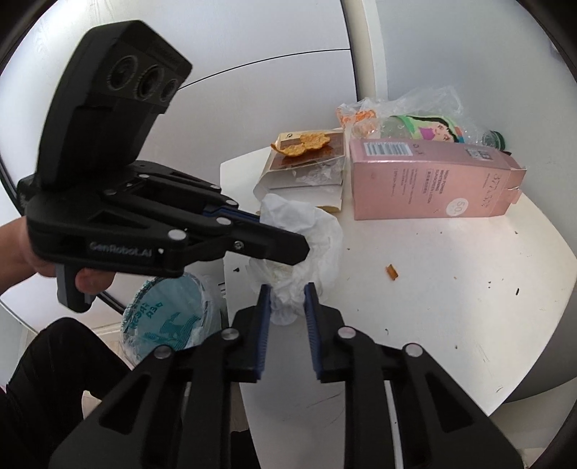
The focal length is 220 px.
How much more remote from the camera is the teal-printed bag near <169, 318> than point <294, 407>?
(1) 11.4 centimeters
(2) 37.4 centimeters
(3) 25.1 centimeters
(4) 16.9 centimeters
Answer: (2)
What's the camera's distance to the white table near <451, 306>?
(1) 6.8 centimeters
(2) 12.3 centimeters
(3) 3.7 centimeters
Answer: (2)
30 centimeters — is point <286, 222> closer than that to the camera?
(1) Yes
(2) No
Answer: (1)
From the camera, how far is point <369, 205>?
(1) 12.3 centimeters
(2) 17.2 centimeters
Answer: (2)
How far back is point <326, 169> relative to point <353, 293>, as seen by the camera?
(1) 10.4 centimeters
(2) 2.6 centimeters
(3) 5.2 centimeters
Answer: (3)
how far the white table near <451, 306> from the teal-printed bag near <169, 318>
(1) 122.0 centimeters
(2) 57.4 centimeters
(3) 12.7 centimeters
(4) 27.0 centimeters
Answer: (2)
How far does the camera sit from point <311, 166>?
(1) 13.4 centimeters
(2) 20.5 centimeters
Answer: (2)
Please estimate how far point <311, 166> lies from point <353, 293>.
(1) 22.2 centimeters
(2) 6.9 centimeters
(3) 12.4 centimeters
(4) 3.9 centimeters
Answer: (3)
